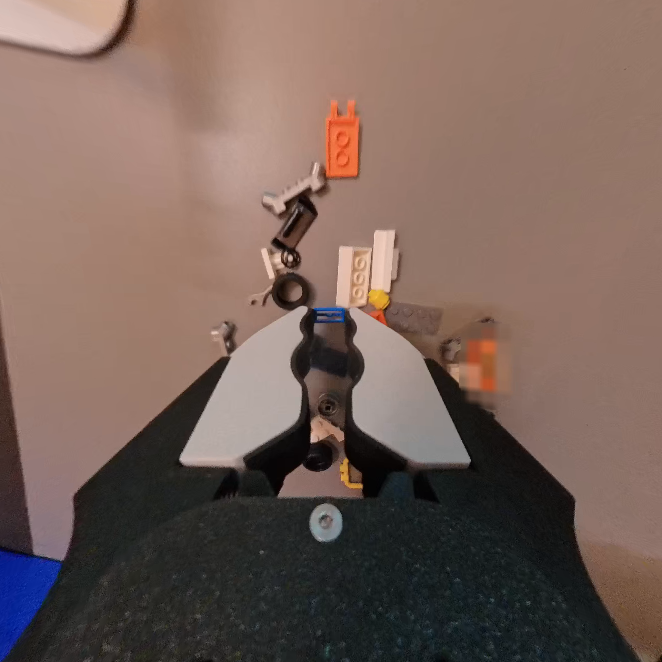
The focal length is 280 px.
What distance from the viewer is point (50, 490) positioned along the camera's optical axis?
21.5 cm

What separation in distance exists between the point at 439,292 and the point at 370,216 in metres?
0.059

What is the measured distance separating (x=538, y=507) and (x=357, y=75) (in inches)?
6.93

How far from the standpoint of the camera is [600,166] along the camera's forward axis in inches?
5.49

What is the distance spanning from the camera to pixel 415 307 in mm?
162

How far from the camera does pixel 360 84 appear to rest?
5.22 inches

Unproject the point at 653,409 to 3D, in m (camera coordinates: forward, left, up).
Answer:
(0.179, -0.207, -0.050)

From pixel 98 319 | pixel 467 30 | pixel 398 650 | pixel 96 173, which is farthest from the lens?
pixel 98 319

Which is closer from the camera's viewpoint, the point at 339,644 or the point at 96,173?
the point at 339,644

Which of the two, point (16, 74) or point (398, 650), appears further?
point (16, 74)

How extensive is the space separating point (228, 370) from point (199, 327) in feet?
0.326

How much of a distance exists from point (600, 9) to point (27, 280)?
0.322m

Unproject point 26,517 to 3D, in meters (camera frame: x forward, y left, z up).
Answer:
(0.224, 0.246, -0.150)

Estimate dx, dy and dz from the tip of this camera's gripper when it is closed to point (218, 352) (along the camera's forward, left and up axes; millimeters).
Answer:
(34, 71, -23)

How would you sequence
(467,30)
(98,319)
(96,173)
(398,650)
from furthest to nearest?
1. (98,319)
2. (96,173)
3. (467,30)
4. (398,650)

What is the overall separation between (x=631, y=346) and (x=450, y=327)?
0.109m

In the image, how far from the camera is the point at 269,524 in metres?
0.049

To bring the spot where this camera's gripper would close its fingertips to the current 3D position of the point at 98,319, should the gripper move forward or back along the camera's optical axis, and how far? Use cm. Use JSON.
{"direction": "forward", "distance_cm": 2.9}

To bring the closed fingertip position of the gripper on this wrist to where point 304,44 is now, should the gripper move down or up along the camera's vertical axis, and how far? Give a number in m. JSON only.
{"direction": "up", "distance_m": 0.123}

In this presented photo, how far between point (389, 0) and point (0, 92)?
7.58 inches

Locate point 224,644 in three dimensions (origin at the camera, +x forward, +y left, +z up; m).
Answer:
(0.037, 0.014, -0.042)

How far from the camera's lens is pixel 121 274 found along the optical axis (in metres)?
0.164

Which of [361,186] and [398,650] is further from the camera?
[361,186]

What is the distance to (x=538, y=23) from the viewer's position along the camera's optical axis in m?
0.123

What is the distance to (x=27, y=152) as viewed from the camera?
5.73 inches

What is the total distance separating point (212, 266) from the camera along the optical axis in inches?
6.35

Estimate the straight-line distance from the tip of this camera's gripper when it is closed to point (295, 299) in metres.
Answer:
0.032
